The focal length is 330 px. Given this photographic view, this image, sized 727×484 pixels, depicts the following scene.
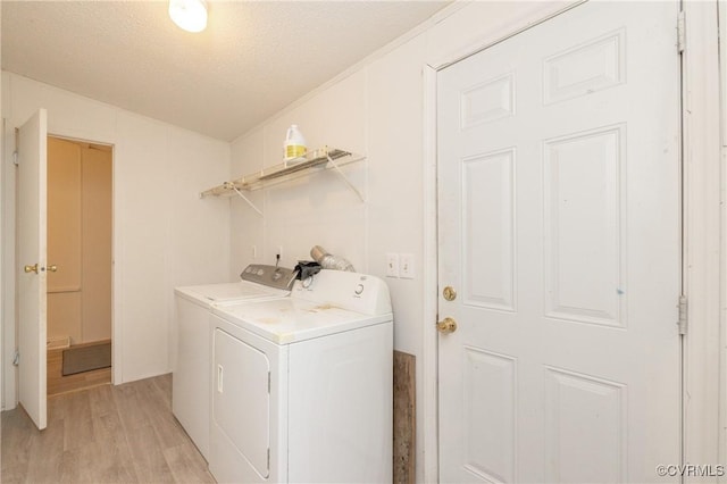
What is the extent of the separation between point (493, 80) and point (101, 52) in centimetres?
235

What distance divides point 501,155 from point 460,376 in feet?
3.13

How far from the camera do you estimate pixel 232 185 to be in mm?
2762

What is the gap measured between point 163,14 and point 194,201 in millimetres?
1947

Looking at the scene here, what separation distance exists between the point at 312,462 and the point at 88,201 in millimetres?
4417

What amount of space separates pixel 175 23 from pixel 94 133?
176 centimetres

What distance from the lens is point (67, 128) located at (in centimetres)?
268

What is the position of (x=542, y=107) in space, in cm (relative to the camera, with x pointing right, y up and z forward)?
(65, 49, 119)

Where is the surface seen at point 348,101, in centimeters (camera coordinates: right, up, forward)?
(-9, 85, 200)

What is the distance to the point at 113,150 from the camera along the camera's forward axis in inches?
115

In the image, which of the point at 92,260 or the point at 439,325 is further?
the point at 92,260

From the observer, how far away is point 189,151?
10.8 feet

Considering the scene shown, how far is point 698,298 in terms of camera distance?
896 mm

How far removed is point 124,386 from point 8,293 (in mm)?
1120

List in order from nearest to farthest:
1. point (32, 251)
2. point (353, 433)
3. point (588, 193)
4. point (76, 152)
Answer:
point (588, 193) < point (353, 433) < point (32, 251) < point (76, 152)

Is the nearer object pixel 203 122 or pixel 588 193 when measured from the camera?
pixel 588 193

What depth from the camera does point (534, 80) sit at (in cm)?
121

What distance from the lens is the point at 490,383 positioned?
1.34m

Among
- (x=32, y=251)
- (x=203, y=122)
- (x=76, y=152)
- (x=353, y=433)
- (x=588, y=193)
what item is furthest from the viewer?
(x=76, y=152)

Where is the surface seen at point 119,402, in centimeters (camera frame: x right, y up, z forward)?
(-191, -126, 257)

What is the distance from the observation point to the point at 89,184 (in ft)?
13.2

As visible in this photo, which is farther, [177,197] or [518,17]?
[177,197]

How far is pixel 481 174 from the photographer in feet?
4.50
